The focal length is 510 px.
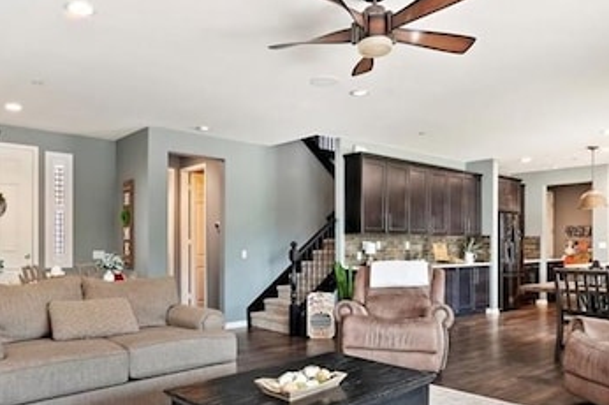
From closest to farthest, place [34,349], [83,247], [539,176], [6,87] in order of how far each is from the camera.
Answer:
[34,349] < [6,87] < [83,247] < [539,176]

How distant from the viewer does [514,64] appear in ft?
14.2

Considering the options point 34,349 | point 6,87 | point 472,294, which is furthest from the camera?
point 472,294

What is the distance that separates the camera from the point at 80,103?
528 centimetres

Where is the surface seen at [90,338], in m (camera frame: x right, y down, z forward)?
(-1.52, 0.97, 3.45)

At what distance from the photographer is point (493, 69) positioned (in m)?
4.44

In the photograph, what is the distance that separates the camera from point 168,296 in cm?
422

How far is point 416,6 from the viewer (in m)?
2.78

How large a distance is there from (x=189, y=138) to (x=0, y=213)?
2.54 m

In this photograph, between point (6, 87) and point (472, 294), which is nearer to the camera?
point (6, 87)

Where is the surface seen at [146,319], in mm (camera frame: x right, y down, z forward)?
(-1298, 968, 4041)

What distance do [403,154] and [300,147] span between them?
172 cm

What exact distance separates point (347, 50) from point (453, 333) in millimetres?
4406

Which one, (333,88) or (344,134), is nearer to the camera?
(333,88)

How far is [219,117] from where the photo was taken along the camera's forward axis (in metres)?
5.95

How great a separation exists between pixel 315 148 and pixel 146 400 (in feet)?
18.6

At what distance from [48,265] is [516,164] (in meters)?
8.23

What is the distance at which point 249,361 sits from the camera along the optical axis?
502 centimetres

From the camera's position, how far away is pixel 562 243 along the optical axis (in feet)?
38.5

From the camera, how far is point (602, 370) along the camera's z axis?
354 centimetres

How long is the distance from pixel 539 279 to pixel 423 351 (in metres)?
7.06

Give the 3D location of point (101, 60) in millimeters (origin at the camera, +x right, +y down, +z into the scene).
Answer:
(-1634, -1119, 4104)

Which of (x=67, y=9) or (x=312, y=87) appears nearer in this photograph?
(x=67, y=9)
